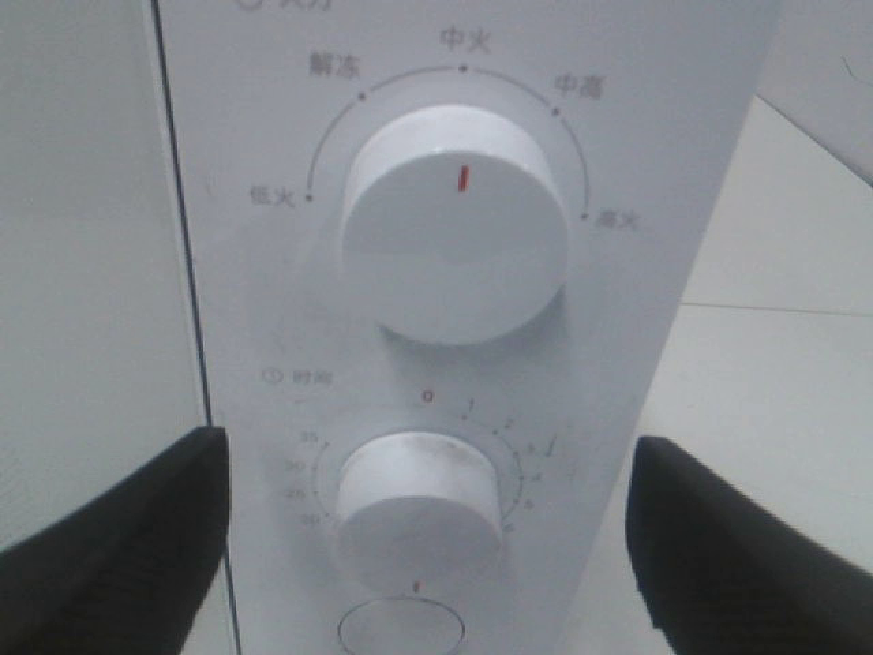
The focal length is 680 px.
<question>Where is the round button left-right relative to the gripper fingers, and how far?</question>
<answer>0.008 m to the left</answer>
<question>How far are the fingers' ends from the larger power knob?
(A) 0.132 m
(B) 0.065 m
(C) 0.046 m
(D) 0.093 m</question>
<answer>C</answer>
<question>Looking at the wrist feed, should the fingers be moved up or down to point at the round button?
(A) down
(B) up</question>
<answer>A</answer>
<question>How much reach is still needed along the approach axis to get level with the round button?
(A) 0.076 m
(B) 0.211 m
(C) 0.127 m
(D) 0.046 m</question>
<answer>D</answer>
